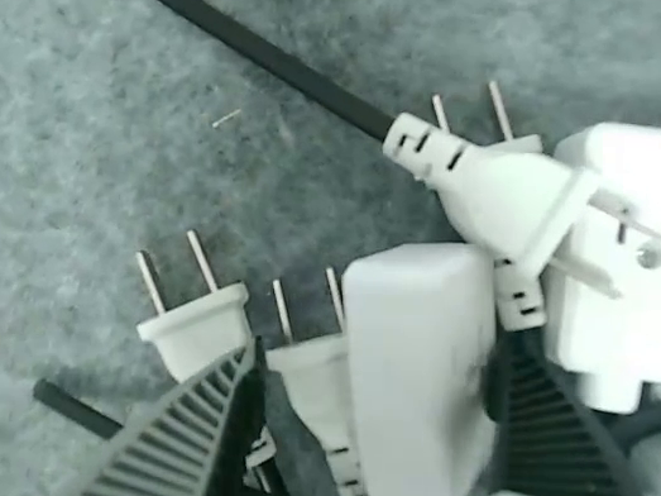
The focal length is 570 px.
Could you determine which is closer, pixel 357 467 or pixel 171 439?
pixel 171 439

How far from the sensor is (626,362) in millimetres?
114

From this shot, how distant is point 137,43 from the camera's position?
131 millimetres

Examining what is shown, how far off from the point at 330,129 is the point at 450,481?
7.8cm

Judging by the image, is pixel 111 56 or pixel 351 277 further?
pixel 111 56

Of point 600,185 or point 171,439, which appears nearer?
point 171,439

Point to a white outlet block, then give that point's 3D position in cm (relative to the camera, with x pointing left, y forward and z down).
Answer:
(417,373), at (-1.6, 10.5, 2.3)

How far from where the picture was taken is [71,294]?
0.132 metres

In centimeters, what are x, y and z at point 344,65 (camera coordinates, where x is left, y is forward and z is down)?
(-0.3, 13.5, -4.3)

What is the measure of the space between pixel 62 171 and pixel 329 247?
64mm

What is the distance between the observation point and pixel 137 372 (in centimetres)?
13.2

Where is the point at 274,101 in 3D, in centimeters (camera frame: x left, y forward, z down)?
(1.3, 13.2, -3.4)

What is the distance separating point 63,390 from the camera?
0.133 meters

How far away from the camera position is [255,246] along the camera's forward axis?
0.431ft

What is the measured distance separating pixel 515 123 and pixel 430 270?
48mm

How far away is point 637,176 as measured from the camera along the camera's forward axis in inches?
4.42

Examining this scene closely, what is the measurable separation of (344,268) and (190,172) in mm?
42

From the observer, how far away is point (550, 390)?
0.327ft

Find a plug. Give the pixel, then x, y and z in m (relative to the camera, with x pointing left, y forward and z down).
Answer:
(310,368), at (0.004, 0.125, 0.026)
